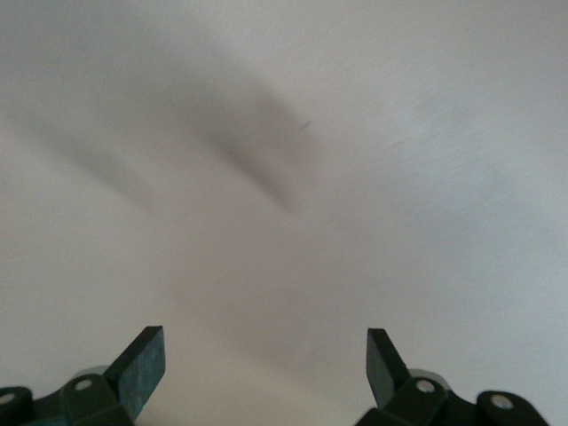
The distance from the camera to point column 324, row 395 is 313 millimetres.
Point column 460, row 404 lies at roughly 104 millimetres from the camera.
Along the optical axis, point column 67, row 320 is offset behind point column 477, row 74 by 96 millimetres.
Of the two, point column 485, row 19 and point column 395, row 410, the farther is point column 485, row 19.
